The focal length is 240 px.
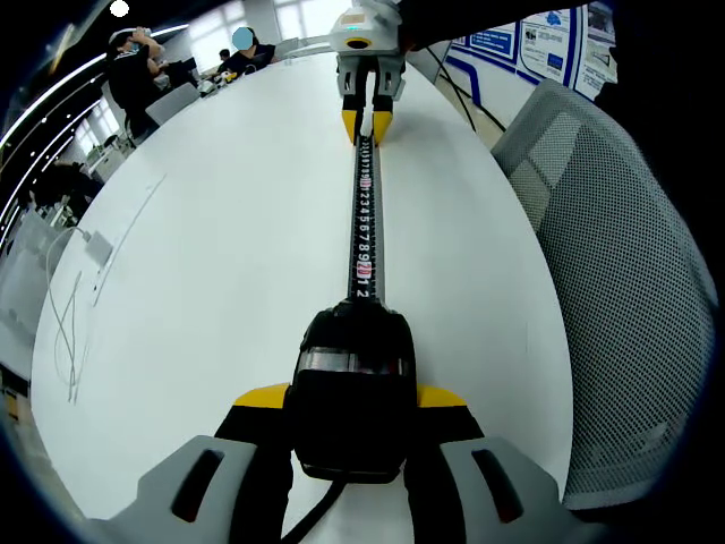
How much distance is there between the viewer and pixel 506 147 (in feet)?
0.81

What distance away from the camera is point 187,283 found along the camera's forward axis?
19.8cm

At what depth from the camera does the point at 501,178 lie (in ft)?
0.80

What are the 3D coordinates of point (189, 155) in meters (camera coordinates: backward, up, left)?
(-0.367, 0.253, 0.351)

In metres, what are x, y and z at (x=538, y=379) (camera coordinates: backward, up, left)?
(-0.133, -0.080, -0.141)

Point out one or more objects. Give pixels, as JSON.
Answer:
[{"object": "tape measure case", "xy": [349, 368]}]

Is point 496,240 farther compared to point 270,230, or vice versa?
point 270,230

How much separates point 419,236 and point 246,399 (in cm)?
18.1

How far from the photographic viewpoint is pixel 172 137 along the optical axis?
1.622 feet

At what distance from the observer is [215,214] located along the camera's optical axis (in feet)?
0.81

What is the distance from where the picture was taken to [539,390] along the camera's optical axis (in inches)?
5.06

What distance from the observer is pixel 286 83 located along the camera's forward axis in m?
0.58

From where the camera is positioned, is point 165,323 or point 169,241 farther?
point 169,241

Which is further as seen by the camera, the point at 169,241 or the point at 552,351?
the point at 169,241

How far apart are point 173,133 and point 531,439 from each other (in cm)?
105.3

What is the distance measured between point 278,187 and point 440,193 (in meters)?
0.18

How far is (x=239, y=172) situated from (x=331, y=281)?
0.761ft

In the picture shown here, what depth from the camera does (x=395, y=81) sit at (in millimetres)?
218
